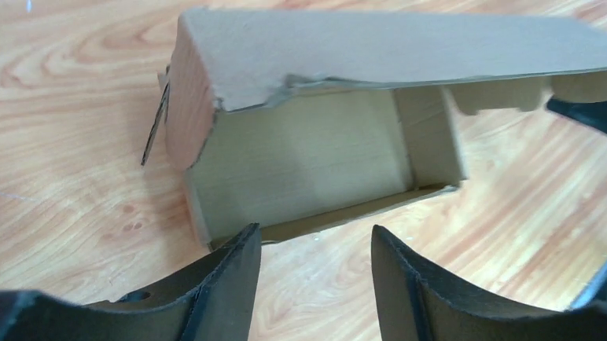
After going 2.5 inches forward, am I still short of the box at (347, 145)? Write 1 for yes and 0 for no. 1
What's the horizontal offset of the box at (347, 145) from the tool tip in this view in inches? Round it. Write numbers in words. Right by one inch.
